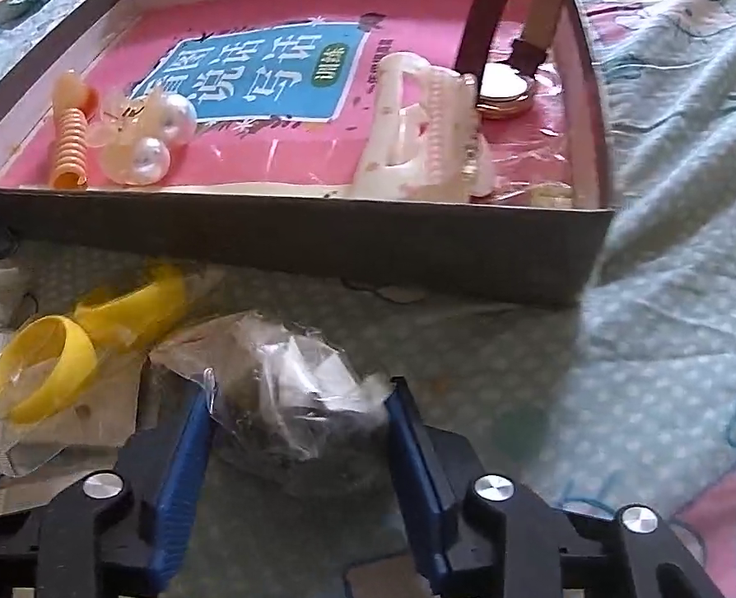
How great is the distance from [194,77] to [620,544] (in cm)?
26.0

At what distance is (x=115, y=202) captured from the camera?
143 mm

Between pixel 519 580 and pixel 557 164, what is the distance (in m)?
0.146

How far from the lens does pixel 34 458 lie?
5.00 inches

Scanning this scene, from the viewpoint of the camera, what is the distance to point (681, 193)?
15.5 centimetres

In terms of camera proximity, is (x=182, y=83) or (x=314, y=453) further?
(x=182, y=83)

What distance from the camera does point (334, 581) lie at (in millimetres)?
109

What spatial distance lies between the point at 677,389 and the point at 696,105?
12.7 cm

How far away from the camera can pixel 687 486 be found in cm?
10.4

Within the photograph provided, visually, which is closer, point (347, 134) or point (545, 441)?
point (545, 441)

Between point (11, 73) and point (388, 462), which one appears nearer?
point (388, 462)

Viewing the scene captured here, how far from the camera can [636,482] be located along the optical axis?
10.8 cm

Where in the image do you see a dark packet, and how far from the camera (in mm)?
(295,383), 109 mm

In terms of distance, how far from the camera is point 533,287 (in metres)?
0.140

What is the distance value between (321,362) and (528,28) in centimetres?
16.0

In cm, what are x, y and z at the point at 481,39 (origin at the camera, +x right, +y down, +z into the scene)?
(4.3, -9.2, 16.2)

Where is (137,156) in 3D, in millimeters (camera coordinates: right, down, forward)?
(-90, -56, 179)

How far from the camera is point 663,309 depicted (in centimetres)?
13.7
